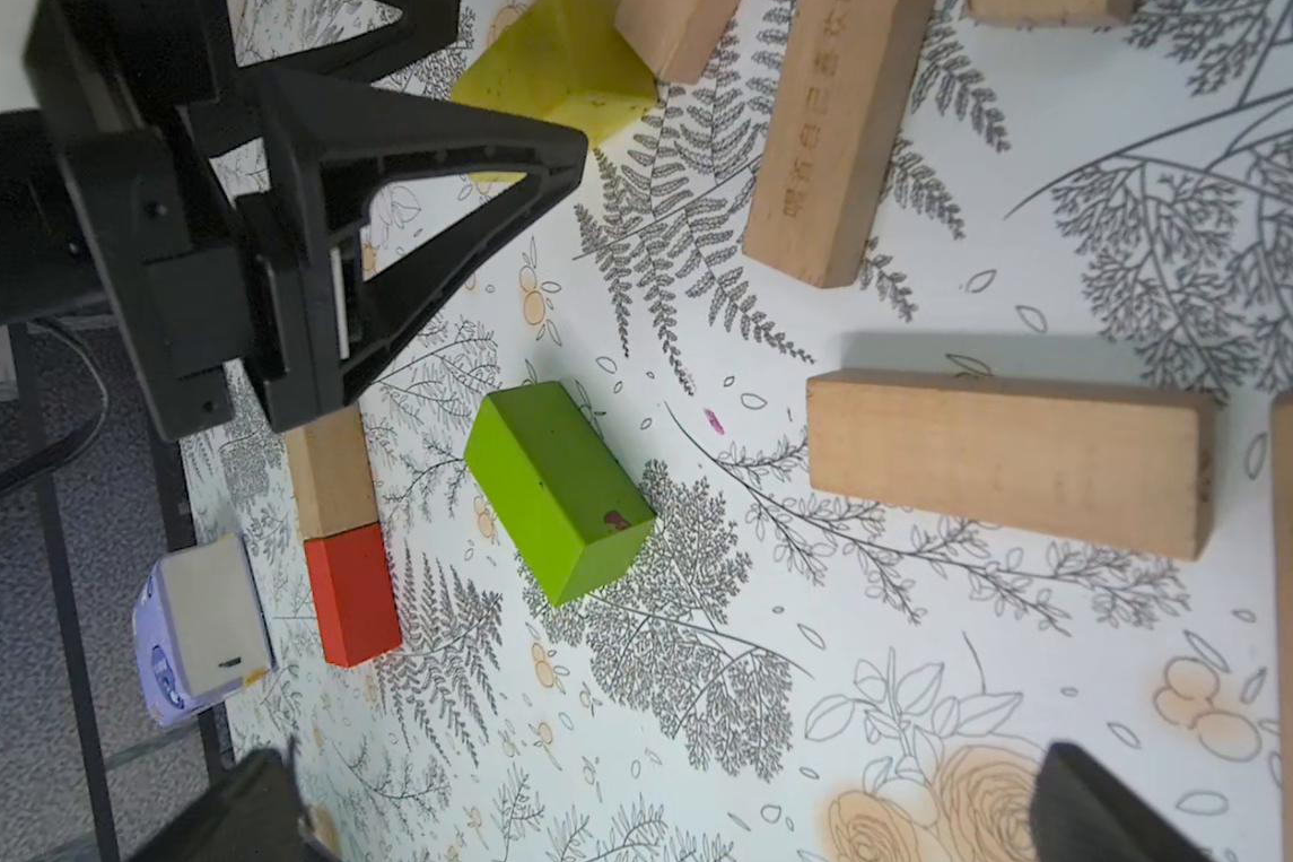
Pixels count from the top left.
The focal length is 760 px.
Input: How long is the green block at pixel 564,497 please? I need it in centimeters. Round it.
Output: 7 cm
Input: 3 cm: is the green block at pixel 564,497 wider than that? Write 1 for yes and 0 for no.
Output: 1
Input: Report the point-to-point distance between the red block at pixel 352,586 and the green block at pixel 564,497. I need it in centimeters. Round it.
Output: 20 cm
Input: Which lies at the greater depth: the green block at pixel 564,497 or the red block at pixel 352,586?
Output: The red block
